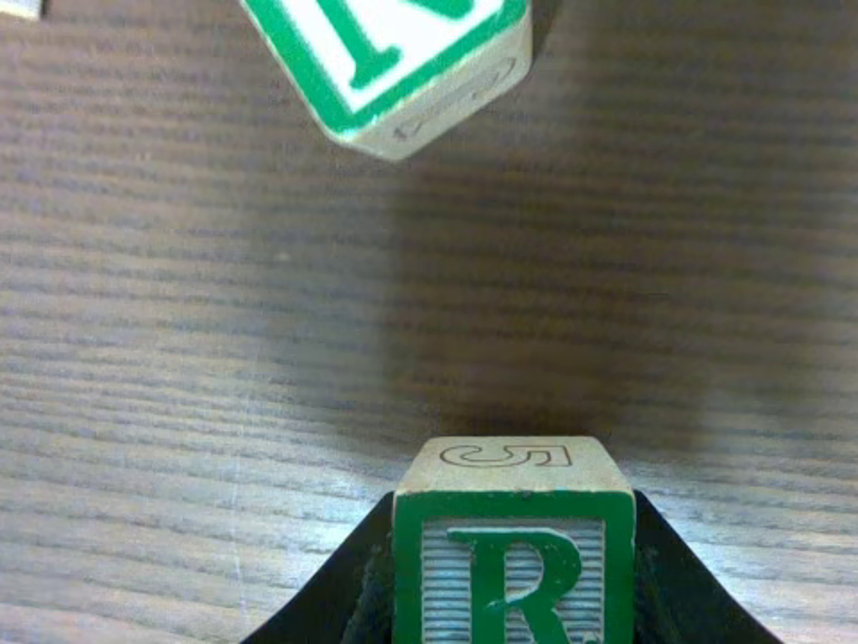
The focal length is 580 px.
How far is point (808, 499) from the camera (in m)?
0.108
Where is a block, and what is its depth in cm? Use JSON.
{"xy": [515, 507], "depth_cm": 7.4}
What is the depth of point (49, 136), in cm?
10.3
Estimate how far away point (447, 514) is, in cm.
7.4
